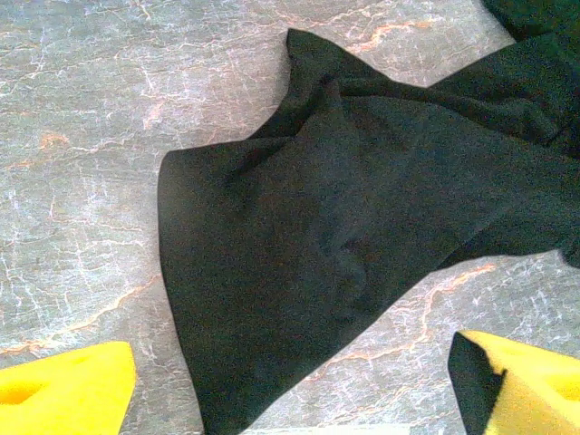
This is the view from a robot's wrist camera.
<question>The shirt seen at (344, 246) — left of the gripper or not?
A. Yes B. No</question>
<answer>B</answer>
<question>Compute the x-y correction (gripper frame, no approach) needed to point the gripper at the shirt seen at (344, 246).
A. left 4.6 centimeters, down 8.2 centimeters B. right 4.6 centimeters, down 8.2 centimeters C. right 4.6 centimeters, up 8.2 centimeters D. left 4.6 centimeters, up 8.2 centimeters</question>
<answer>B</answer>
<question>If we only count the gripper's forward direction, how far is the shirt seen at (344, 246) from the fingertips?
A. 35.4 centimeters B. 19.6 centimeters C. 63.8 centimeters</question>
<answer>B</answer>
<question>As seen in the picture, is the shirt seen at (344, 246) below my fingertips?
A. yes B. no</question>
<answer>B</answer>
